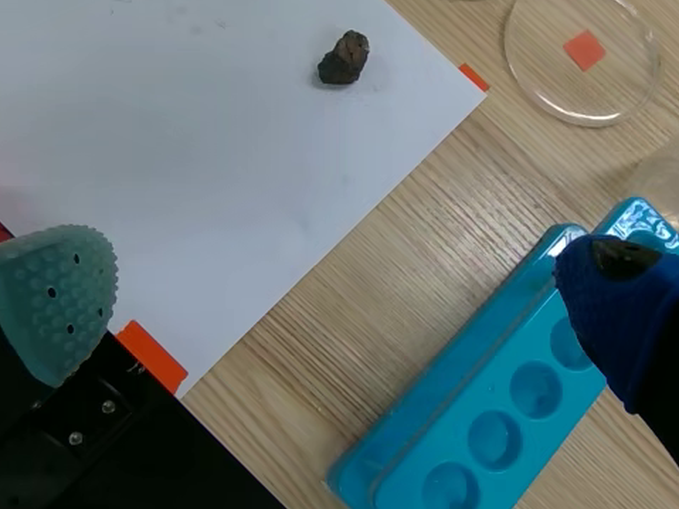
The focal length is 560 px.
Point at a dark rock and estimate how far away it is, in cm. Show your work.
Pixel: (342, 65)
Edges: (327, 82), (366, 39)
Size in the image = sqrt((366 - 327)**2 + (82 - 39)**2) = 58 px
Real size ~ 2.9 cm
Distance from the camera = focal length * real size / size in the image = 560 * 2.9 / 58 = 28.0 cm
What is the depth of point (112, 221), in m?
0.25
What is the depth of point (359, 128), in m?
0.28
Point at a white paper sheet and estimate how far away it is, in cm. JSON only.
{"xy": [124, 87], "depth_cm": 26.4}
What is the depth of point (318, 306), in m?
0.26
